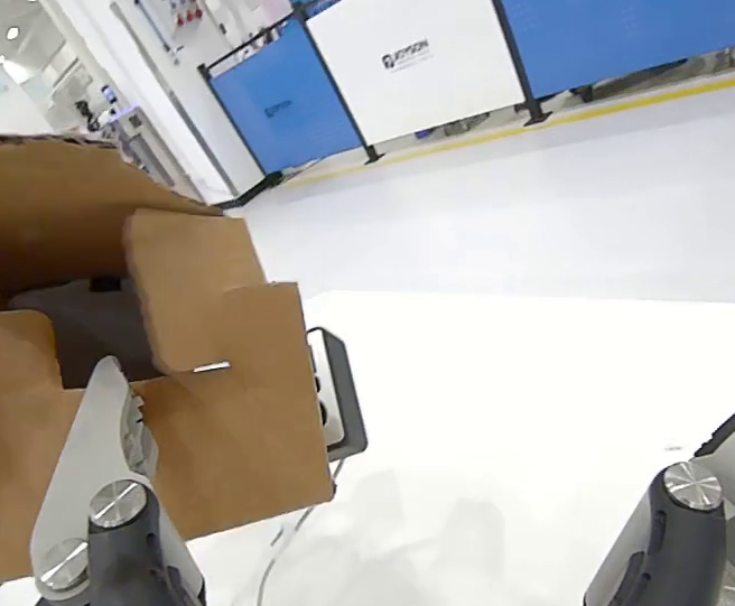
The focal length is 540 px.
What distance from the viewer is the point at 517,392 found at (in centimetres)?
43.8

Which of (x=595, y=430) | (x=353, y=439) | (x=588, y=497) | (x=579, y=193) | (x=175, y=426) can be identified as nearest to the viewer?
(x=175, y=426)

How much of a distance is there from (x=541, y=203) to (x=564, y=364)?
193.0cm

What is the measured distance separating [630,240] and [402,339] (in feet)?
4.564

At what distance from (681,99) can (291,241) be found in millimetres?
2331

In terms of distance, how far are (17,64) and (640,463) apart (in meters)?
6.251

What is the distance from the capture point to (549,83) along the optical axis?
2.840 metres

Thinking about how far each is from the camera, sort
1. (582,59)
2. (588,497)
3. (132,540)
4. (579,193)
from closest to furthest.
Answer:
(132,540) → (588,497) → (579,193) → (582,59)

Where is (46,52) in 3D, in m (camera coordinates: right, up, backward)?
(-2.902, 2.229, -5.076)

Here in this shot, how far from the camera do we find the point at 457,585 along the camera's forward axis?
1.063 feet

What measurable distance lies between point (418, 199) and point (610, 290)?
1.608 m

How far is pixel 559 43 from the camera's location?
2669mm

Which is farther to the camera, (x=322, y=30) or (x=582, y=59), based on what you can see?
(x=322, y=30)

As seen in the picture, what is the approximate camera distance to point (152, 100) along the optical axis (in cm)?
392.3

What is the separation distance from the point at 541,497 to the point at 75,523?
314 mm

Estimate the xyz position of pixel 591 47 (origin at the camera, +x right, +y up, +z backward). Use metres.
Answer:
(1.080, 1.271, -2.592)

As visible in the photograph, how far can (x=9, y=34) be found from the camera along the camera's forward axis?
5065mm

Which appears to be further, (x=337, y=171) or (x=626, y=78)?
(x=337, y=171)

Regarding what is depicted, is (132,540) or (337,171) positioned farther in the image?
(337,171)

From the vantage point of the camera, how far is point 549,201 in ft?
7.267

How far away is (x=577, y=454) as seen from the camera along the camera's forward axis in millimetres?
356

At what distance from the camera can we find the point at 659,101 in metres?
2.495

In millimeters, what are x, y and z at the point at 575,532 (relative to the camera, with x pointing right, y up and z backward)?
(123, -143, -310)
